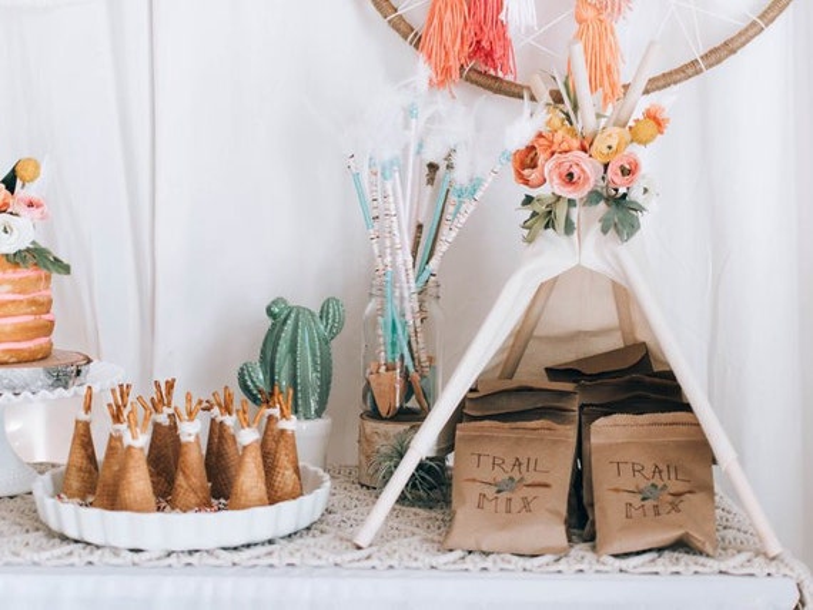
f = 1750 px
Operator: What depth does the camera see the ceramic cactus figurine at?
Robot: 7.1 feet
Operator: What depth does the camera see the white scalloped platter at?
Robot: 6.1 feet
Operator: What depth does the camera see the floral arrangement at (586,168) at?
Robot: 6.2 feet
